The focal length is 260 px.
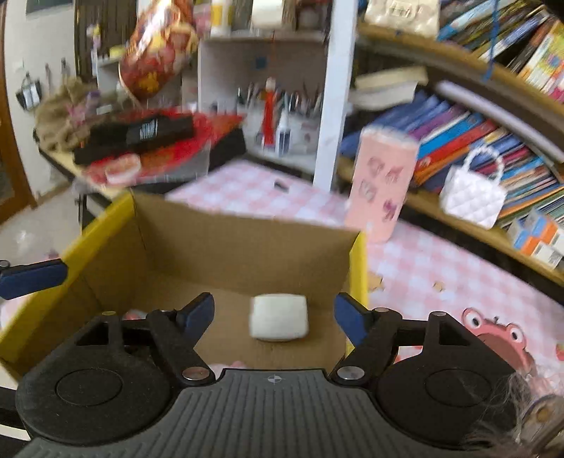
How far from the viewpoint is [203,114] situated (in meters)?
0.593

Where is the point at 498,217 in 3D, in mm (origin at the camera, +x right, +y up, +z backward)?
(434, 33, -367)

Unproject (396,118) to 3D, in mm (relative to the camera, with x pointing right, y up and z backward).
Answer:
(238, 223, -434)

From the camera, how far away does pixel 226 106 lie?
2.283ft

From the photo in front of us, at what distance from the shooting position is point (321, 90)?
656 mm

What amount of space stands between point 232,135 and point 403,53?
1.348 feet

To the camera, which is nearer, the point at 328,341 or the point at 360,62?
the point at 328,341

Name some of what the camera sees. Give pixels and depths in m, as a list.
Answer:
- pink tumbler (382,183): 0.325 m
- white handbag (472,194): 0.354 m

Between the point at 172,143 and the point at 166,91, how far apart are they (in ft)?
1.016

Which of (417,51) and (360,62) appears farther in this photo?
(360,62)

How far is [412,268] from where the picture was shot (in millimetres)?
344

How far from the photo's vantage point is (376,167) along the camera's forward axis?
31.9cm

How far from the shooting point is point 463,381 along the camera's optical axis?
0.144 ft

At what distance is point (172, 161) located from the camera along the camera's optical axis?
1.575 ft

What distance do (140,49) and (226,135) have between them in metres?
0.370

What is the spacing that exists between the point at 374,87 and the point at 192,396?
49.6cm

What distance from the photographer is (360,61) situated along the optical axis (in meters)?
0.397

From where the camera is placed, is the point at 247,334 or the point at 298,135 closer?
the point at 247,334
